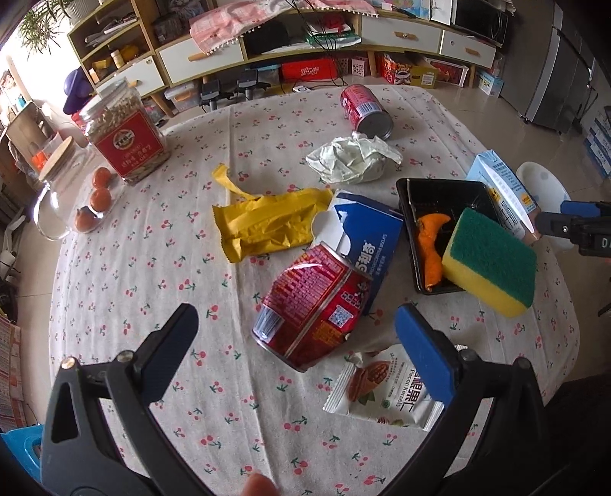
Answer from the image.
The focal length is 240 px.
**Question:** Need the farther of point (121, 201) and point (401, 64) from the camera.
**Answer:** Point (401, 64).

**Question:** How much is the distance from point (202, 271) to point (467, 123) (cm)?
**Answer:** 120.5 cm.

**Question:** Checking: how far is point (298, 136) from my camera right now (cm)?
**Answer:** 29.5 cm.

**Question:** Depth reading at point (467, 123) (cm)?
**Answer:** 77.7 cm.

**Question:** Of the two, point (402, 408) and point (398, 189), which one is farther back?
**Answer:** Point (398, 189).

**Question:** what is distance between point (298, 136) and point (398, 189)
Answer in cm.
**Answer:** 16.1 cm.

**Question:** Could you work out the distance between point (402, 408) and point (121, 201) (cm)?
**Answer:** 41.8 cm.

